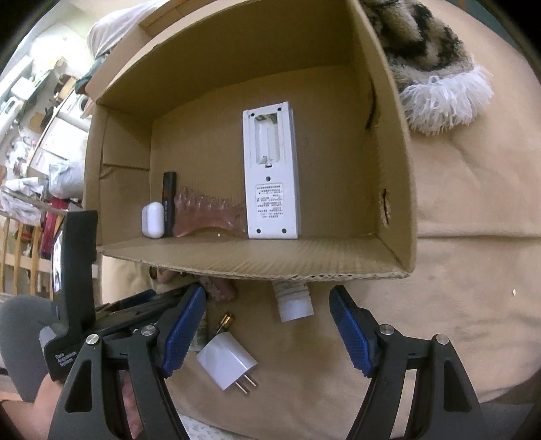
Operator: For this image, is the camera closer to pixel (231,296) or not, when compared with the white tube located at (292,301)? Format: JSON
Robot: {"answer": false}
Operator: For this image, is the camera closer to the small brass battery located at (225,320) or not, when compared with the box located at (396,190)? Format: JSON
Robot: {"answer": false}
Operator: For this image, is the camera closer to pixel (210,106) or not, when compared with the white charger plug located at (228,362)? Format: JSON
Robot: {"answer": false}
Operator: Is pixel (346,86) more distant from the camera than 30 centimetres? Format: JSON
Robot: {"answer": false}
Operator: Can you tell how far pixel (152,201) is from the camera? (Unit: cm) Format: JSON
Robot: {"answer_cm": 25.1}
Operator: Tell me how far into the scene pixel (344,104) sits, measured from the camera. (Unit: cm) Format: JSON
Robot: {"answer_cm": 15.5}
